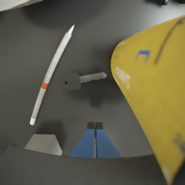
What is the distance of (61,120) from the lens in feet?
0.49

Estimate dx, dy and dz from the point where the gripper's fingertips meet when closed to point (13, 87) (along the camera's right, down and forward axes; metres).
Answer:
(-0.115, -0.043, 0.017)

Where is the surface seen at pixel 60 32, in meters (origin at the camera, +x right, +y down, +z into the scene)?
(-0.035, -0.066, 0.111)

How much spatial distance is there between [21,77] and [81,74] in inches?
3.22

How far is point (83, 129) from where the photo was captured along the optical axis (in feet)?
0.50

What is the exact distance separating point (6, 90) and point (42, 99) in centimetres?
6.7

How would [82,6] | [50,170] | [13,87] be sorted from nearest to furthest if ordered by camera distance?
[50,170] → [82,6] → [13,87]

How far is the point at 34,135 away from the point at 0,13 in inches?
7.74

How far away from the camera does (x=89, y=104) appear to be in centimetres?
13.9

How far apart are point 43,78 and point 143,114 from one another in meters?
0.12

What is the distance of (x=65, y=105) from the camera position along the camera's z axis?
14.1 centimetres

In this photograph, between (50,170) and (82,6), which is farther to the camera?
(82,6)

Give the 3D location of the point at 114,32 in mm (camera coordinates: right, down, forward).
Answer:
(24, -64, 109)

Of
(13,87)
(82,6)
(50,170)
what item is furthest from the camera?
(13,87)

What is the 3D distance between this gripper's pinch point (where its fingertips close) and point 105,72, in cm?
6.0

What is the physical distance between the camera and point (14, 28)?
108 millimetres

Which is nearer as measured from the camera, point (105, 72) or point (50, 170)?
point (50, 170)

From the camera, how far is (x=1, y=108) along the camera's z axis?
150 mm

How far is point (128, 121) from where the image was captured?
146 mm

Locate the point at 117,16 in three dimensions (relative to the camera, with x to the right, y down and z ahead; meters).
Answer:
(0.027, -0.083, 0.102)

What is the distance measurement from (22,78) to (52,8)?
0.312 ft

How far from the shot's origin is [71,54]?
120mm

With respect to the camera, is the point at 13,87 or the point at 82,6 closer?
the point at 82,6

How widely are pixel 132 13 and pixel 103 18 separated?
0.03 meters

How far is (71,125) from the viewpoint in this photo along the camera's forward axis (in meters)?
0.15
